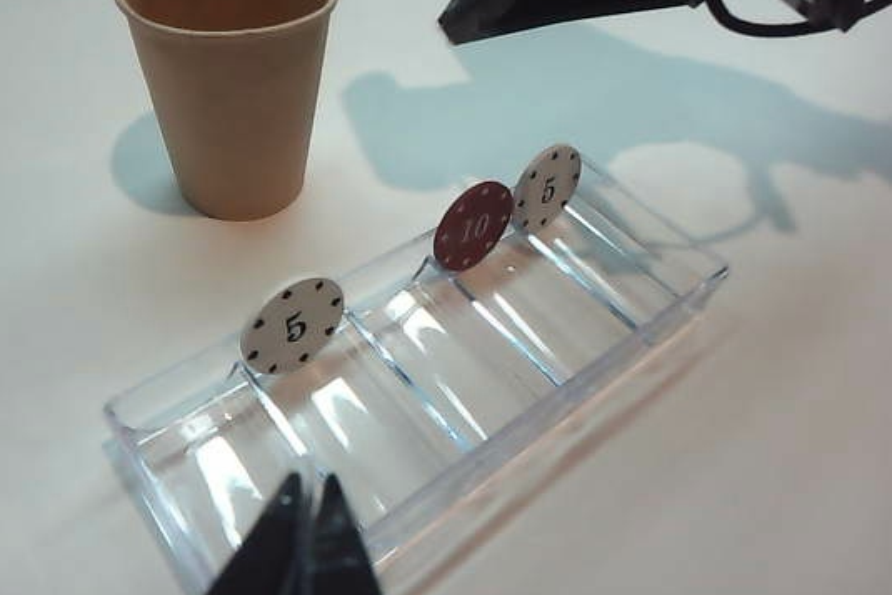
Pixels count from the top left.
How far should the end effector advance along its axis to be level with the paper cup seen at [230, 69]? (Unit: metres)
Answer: 0.171 m.
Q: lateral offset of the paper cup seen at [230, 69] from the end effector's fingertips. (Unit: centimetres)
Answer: 4.2 cm left.
